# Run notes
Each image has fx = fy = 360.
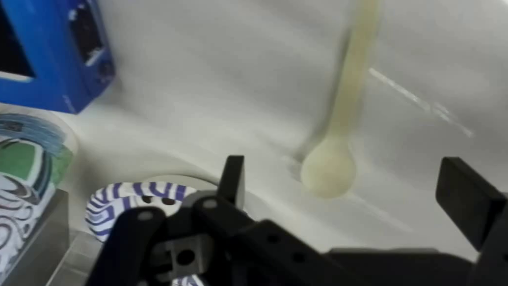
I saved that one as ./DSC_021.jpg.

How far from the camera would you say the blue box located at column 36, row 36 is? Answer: 0.16 m
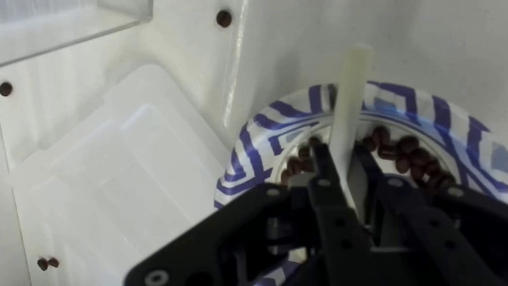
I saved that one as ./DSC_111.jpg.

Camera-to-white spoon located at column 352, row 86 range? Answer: 0.15 m
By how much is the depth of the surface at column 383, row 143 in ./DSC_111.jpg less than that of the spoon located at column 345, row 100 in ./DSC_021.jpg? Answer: 0.03 m
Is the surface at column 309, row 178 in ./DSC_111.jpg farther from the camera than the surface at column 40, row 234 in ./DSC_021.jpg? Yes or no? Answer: No
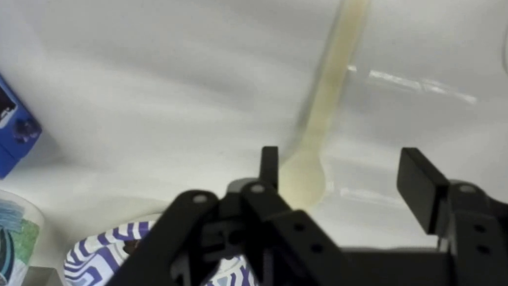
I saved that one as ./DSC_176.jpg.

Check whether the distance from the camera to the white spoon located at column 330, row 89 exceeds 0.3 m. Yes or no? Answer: No
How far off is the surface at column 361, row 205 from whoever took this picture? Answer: 0.26 m
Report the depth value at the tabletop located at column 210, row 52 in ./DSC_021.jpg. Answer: 0.19 m
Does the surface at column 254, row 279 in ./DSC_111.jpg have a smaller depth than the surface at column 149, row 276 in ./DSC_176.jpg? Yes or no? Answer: No
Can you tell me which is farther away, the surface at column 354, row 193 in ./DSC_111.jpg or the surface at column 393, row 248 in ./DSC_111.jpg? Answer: The surface at column 354, row 193 in ./DSC_111.jpg
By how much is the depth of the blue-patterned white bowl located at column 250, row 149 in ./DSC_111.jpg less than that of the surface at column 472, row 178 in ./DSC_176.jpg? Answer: 0.06 m
